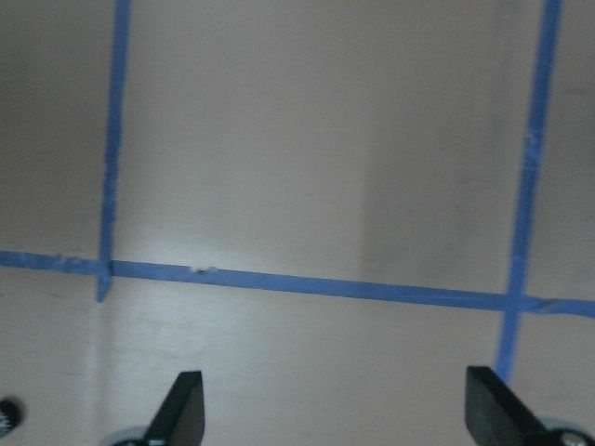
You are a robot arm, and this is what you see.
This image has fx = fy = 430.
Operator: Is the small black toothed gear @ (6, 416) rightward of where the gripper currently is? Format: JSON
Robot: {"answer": false}
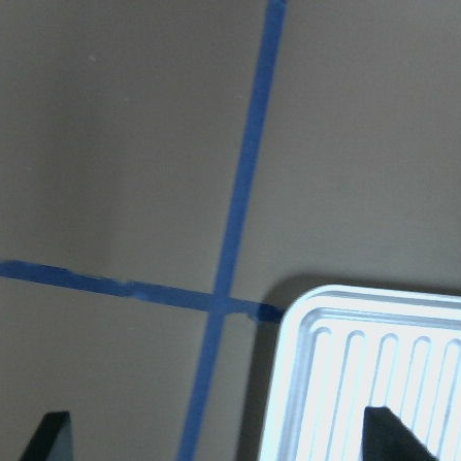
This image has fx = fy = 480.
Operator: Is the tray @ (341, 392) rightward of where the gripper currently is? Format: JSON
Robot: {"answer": true}
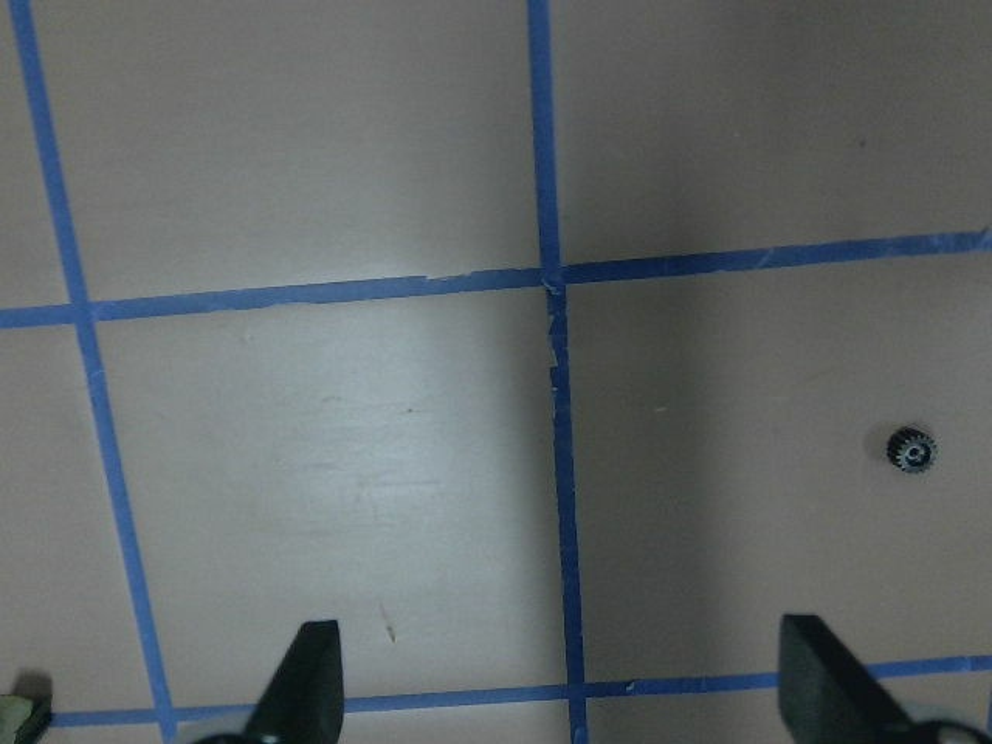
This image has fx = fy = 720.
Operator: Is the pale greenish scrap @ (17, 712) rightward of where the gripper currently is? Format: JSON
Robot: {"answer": false}
